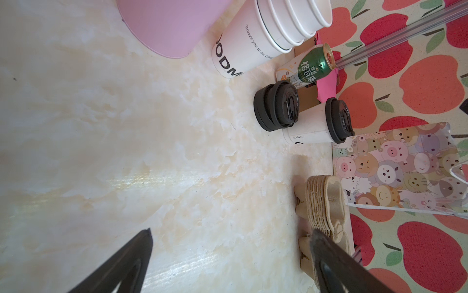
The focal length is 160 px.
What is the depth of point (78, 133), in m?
0.157
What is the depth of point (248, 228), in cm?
28.2
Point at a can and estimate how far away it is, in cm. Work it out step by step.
Position in the image: (312, 64)
Opposite edges: (298, 55), (314, 81)
Apparent size = sqrt((314 - 298)**2 + (81 - 55)**2) = 31 px
Physical size ~ 6.4 cm
Distance = focal length * physical size / apparent size = 160 * 6.4 / 31 = 33.0 cm
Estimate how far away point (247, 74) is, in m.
0.341
